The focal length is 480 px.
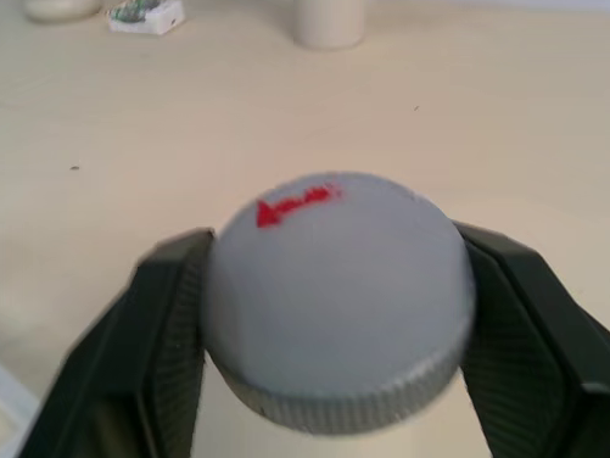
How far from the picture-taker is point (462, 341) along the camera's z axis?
76 millimetres

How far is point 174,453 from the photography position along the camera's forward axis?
0.218ft

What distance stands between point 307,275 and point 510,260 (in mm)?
32

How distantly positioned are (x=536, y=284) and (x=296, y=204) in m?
0.044

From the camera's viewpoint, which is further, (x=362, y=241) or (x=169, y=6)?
(x=169, y=6)

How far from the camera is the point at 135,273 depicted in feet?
0.245

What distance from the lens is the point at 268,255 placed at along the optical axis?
0.085 meters

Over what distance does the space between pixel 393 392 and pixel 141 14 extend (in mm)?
580

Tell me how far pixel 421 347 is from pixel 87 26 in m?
0.636

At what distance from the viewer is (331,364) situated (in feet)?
0.236

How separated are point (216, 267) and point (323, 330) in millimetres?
26

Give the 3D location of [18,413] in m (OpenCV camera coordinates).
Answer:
(-0.118, 0.076, 0.196)

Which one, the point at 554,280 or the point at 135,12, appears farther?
the point at 135,12

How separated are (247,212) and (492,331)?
0.049 metres

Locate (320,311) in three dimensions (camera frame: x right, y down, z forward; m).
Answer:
(0.002, 0.013, 0.076)

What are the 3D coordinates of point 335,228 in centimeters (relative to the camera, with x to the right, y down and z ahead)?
(0.5, 0.0, 8.7)

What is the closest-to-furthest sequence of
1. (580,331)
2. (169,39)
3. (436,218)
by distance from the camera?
(580,331)
(436,218)
(169,39)

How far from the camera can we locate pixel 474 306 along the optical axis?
0.080 m

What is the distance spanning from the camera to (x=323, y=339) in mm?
74

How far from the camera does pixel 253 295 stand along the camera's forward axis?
81mm

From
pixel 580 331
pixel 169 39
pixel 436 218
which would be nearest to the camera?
pixel 580 331

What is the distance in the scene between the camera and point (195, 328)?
8.1cm
